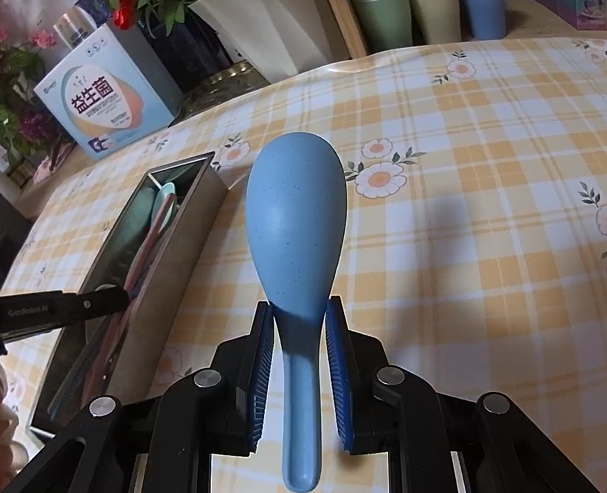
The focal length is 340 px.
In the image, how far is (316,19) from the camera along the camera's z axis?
13.94 inches

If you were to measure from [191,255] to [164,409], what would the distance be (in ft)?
0.70

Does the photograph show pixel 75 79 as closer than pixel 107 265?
No

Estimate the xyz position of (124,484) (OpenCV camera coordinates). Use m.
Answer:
(-0.038, 0.052, 0.054)

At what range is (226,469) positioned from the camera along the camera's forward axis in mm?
163

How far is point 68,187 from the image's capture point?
1.865 ft

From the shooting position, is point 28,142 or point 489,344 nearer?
point 489,344

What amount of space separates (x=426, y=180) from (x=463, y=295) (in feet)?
0.31

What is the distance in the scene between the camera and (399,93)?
31.2cm

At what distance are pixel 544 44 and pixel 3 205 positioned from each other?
3.757ft

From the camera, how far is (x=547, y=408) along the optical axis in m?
0.12

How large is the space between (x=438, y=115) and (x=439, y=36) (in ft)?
0.64

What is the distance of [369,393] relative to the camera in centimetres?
7.7

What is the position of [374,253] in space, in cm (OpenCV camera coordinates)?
(4.5, 0.4, 21.6)

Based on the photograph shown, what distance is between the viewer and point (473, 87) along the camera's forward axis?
0.28m

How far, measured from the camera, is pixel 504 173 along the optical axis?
0.21m

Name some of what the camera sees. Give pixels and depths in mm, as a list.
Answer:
- speckled blue spoon (298, 244): 111 mm
